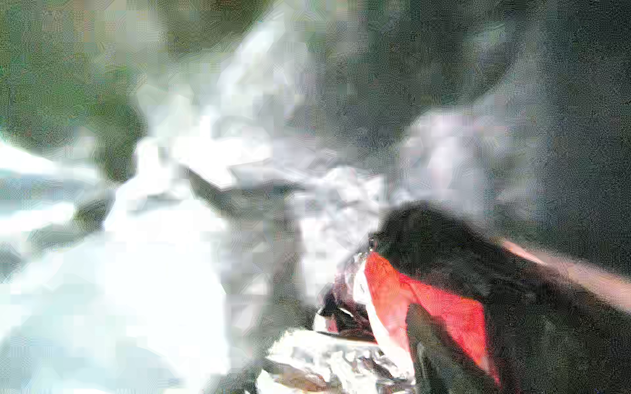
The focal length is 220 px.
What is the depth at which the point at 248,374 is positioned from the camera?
0.12 m

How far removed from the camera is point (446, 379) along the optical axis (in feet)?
0.20

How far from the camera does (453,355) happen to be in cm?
6.7

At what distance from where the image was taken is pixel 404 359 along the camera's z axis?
107mm

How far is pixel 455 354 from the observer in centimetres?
6.6

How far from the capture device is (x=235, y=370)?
8.5cm

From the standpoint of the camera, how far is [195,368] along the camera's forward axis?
17.6 cm
